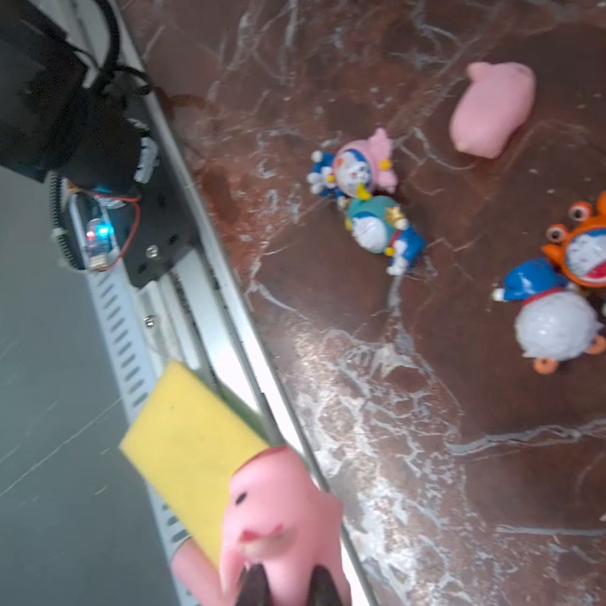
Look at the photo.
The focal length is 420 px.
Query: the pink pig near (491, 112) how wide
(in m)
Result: 0.033m
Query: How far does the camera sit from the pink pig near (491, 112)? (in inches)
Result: 8.2in
